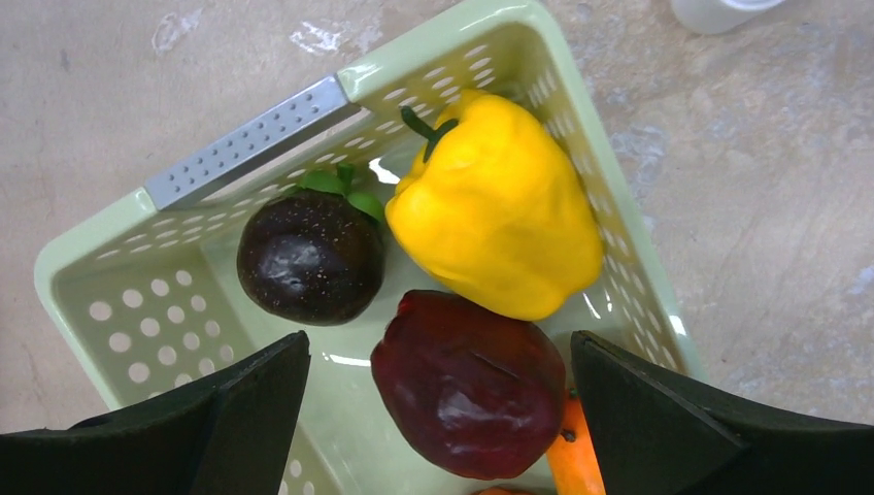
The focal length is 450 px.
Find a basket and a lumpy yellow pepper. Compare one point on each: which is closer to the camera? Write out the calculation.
Basket: pixel (159, 320), depth ≈ 20.5 cm
Lumpy yellow pepper: pixel (490, 217), depth ≈ 15.5 cm
Comparison: 15.5 < 20.5
Closer to the camera: lumpy yellow pepper
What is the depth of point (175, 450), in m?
0.07
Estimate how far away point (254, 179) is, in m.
0.18
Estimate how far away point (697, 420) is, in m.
0.07
